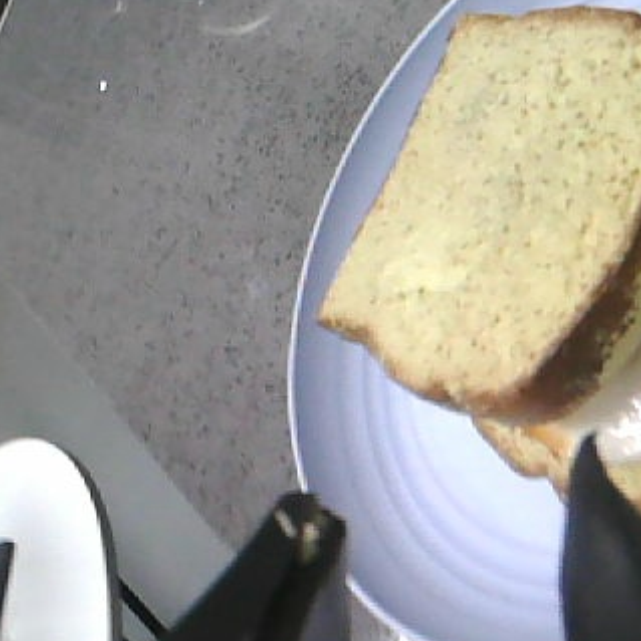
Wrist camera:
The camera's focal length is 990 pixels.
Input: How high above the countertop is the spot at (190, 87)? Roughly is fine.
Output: 0 centimetres
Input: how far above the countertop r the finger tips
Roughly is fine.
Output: 14 centimetres
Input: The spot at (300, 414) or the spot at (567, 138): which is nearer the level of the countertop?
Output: the spot at (300, 414)
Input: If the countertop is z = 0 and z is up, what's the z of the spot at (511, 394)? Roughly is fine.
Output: 6 centimetres
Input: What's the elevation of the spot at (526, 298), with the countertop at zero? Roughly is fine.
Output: 6 centimetres
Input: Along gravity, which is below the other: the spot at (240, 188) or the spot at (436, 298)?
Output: the spot at (240, 188)
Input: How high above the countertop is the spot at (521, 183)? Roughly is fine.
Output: 6 centimetres
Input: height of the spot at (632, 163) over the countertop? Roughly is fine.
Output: 6 centimetres
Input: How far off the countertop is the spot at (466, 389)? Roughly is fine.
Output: 6 centimetres
